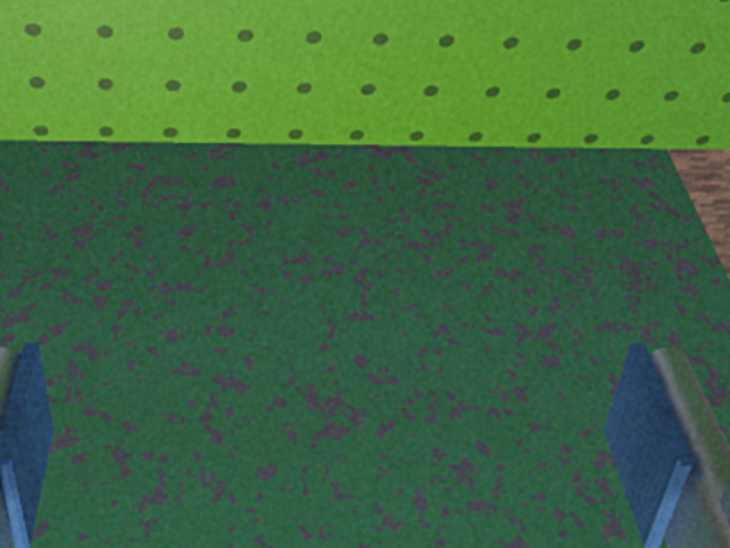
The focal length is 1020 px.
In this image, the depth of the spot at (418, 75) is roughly 0.447 metres.
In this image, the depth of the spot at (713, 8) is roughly 0.443 metres.
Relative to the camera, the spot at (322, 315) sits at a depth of 0.701 metres.
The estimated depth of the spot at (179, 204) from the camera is 0.736 metres.
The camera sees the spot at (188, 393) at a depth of 0.644 metres.
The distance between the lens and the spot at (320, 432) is 0.646 metres.
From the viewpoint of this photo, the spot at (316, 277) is 0.719 metres away.
